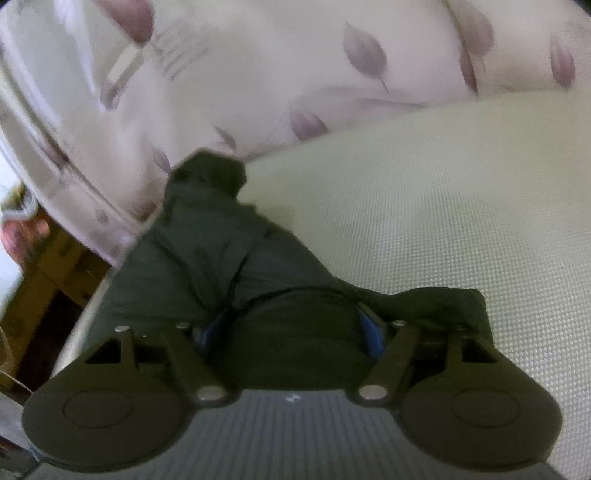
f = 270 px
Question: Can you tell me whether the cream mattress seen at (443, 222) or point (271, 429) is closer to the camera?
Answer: point (271, 429)

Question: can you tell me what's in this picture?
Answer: a robot gripper is up close to a bunched-up piece of dark fabric on a pale, textured surface, with leaf-patterned fabric behind it.

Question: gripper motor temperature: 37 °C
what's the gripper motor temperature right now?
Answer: the gripper motor is at 37 °C.

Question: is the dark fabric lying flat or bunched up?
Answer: it's bunched up.

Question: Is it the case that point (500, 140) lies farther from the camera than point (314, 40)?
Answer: no

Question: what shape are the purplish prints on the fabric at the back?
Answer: leaf shapes

